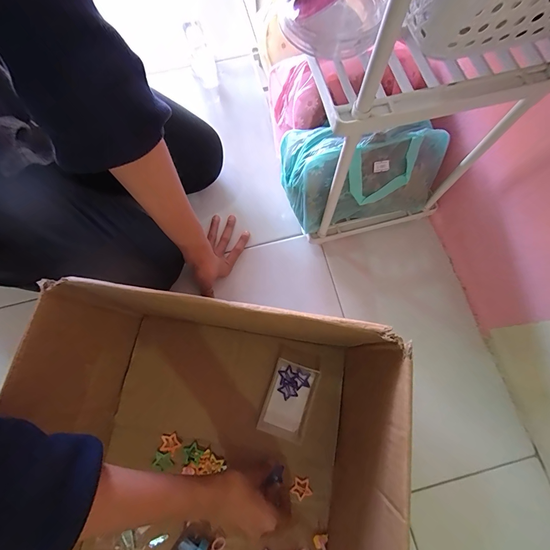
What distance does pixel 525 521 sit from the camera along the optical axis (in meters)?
0.422

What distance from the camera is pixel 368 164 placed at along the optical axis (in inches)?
15.05

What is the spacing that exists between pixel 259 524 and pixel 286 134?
1.524ft

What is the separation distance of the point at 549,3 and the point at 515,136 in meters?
0.137

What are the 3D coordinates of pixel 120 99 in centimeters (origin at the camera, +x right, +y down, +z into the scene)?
(-11.6, -13.1, 23.4)

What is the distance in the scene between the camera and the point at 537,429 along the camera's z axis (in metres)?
0.425

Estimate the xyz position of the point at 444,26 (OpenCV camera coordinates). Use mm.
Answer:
(122, -179, 225)

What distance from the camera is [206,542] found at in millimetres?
396

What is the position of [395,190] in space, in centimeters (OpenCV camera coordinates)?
(16.4, -11.5, 42.4)

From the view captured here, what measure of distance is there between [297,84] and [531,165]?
11.38 inches

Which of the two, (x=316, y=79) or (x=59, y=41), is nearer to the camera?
(x=59, y=41)

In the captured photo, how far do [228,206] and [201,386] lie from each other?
29.4 centimetres

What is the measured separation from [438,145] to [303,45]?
23.4cm

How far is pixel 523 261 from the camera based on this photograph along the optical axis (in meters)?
0.378

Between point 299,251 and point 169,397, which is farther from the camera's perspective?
point 299,251

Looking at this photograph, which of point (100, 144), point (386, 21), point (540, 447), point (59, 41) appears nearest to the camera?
point (386, 21)

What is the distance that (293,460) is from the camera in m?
0.426

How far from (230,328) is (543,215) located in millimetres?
416

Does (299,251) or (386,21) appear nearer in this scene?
(386,21)

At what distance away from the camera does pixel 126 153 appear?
24.9cm

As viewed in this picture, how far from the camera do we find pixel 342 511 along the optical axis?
392 mm

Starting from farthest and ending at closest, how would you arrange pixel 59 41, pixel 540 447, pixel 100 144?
pixel 540 447
pixel 100 144
pixel 59 41

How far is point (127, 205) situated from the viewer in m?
0.434
